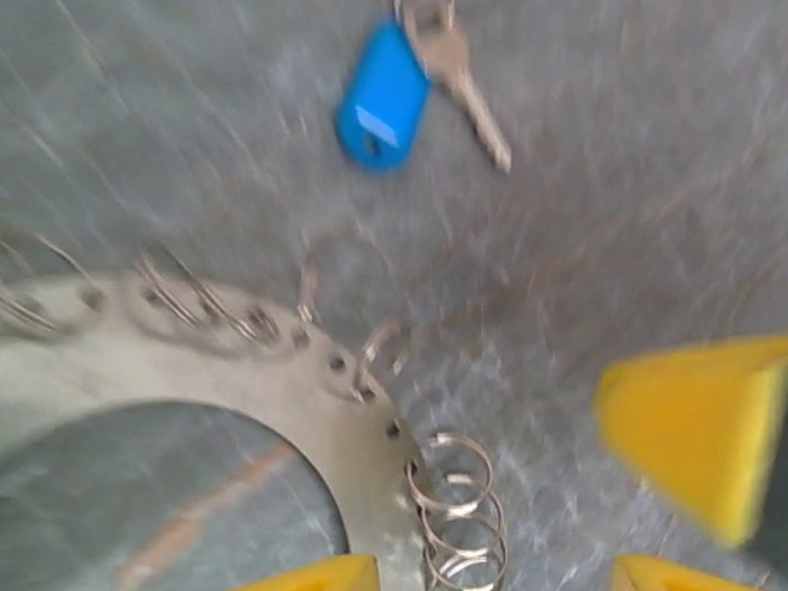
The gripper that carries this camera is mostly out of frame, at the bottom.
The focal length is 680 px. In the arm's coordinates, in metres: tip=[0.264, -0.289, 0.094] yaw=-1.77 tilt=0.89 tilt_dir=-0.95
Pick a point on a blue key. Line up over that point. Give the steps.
Blue key: pixel (381, 112)
Going straight down, the gripper lands at: (273, 531)
Error right in the picture ≈ 0.023 m
Error up in the picture ≈ 0.109 m
Picture right, in the arm's axes = (cos(yaw), sin(yaw)) = (cos(-1.77), sin(-1.77)) = (-0.198, -0.980)
Picture up, in the arm's axes = (-sin(yaw), cos(yaw)) = (0.980, -0.198)
Move = error right × picture right + error up × picture up = 0.023 × (-0.198, -0.980) + 0.109 × (0.980, -0.198) = (0.102, -0.044) m
Goal = tip + move = (0.264, -0.289) + (0.102, -0.044) = (0.366, -0.333) m
Distance to move = √(0.102² + (-0.044)²) = 0.111 m
Lined up to begin with (within 0.02 m)? 0.111 ≥ 0.02, so no
